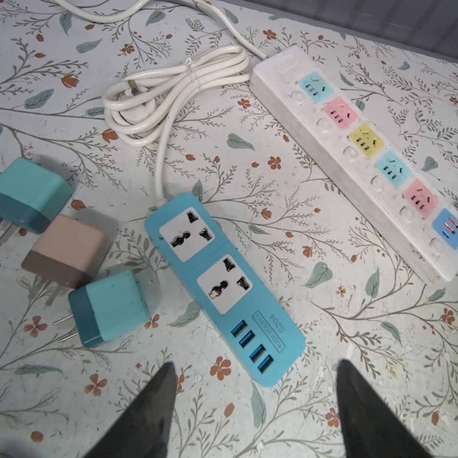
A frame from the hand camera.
(1) Reading the image line by line, starting at the top like a page of text, which of the blue power strip or the teal plug near 24,199 comes earlier?
A: the blue power strip
B: the teal plug
Solution: B: the teal plug
(2) Turn the image a quarter turn anticlockwise: which of the blue power strip or the teal plug near 24,199 is then nearer the left-hand edge?
A: the blue power strip
B: the teal plug
Solution: B: the teal plug
(3) To slide the pink-and-brown plug near 68,254 horizontally in the image until it touches the blue power strip, which way does the pink-and-brown plug near 68,254 move, left or right?
A: left
B: right
Solution: B: right
(4) Is it false or true that the pink-and-brown plug near 68,254 lies on the side of the blue power strip opposite the right?
A: false
B: true
Solution: B: true
